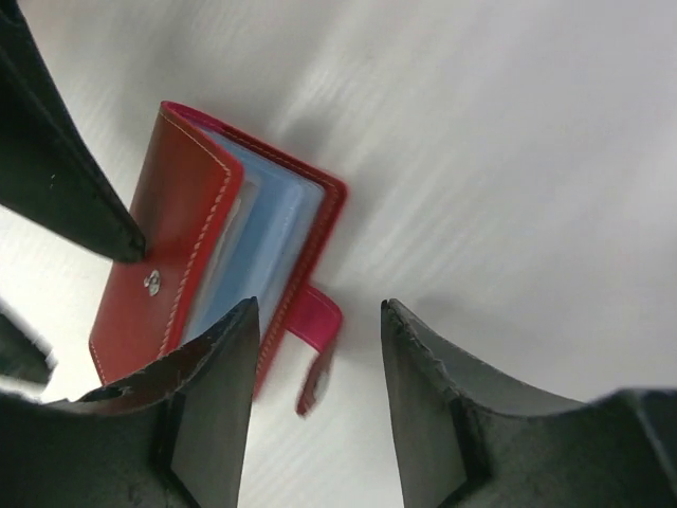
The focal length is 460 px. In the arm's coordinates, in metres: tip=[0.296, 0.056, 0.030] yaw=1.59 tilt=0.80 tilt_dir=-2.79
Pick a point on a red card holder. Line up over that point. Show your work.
Red card holder: pixel (193, 175)
Where the gripper would land: (342, 290)
Offset right in the image: about -0.034 m
Offset up in the image: about 0.043 m
Image right, in the arm's axes = (cos(yaw), sin(yaw)) = (cos(1.59), sin(1.59)) = (-0.019, 1.000)
Image up, in the arm's axes = (-sin(yaw), cos(yaw)) = (-1.000, -0.019)
Move = offset right * image right + offset up * image up = -0.034 * (-0.019, 1.000) + 0.043 * (-1.000, -0.019) = (-0.042, -0.035) m
Target = tip + move = (0.296, 0.056) + (-0.042, -0.035) = (0.254, 0.021) m
Length of the move = sqrt((-0.042)^2 + (-0.035)^2) = 0.055 m
Lined up to begin with (within 0.02 m)? 0.055 >= 0.02, so no
